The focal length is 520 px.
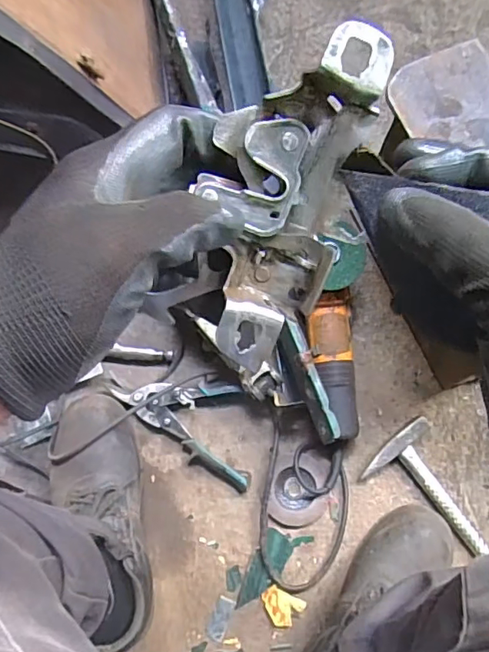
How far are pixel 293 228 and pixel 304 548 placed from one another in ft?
1.804

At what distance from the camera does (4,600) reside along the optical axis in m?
0.327

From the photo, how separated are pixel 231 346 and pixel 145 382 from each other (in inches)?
20.22

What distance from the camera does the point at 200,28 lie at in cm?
86.6

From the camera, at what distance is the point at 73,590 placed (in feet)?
1.437

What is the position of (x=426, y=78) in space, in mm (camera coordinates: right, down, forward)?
(197, -268, 559)

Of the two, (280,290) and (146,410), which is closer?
(280,290)

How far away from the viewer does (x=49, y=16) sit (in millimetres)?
572

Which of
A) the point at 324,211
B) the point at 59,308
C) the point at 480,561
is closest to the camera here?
the point at 59,308

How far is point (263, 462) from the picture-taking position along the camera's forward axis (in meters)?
0.710

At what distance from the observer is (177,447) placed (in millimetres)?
714

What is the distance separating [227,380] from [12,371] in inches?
21.30

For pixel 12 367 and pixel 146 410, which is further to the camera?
pixel 146 410

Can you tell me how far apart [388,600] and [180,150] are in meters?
0.483

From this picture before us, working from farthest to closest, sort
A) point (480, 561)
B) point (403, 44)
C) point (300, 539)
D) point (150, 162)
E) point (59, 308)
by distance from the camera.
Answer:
point (403, 44) > point (300, 539) > point (480, 561) > point (150, 162) > point (59, 308)

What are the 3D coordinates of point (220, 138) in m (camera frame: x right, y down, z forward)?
(-0.011, -0.086, 0.237)

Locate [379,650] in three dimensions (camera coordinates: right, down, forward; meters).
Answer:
(0.121, 0.292, 0.465)

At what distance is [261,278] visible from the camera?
0.262 meters

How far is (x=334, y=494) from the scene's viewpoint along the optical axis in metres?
0.700

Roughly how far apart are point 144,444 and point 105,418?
0.082 meters

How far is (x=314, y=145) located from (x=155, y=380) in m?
0.547

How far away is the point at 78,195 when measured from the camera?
205 millimetres

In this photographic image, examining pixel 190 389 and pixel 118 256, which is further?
pixel 190 389
